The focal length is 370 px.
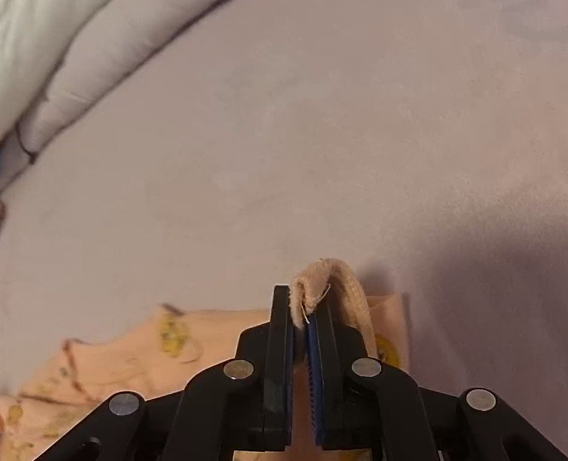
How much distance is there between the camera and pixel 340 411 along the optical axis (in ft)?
0.238

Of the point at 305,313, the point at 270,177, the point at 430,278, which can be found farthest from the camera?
the point at 270,177

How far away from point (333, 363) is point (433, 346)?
2.42 inches

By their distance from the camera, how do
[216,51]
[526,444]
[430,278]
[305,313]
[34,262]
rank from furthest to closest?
1. [34,262]
2. [216,51]
3. [430,278]
4. [305,313]
5. [526,444]

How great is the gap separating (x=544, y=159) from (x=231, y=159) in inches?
6.97

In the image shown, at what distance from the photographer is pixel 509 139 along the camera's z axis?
0.456 feet

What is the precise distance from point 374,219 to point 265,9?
23.4 cm

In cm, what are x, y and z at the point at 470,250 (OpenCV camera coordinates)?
(7.3, 0.9, 13.3)

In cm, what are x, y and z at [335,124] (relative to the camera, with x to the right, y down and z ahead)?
(2.8, -5.8, 19.5)

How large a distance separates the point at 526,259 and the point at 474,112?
76mm

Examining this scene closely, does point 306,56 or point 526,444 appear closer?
point 526,444

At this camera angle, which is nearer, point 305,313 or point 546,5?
point 305,313

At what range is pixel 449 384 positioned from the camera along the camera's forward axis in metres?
0.118

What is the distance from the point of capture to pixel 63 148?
0.421 meters

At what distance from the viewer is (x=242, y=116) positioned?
0.789ft

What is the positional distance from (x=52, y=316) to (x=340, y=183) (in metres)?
0.275

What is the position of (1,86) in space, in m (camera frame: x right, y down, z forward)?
(-0.373, -0.177, 0.353)

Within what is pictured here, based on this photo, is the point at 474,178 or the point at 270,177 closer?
the point at 474,178

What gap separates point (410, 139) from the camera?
6.57 inches

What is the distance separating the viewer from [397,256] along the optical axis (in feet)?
0.490

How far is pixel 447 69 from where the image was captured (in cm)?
16.9

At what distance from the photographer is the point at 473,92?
15.7 centimetres

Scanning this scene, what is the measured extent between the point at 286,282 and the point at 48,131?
47.6 centimetres
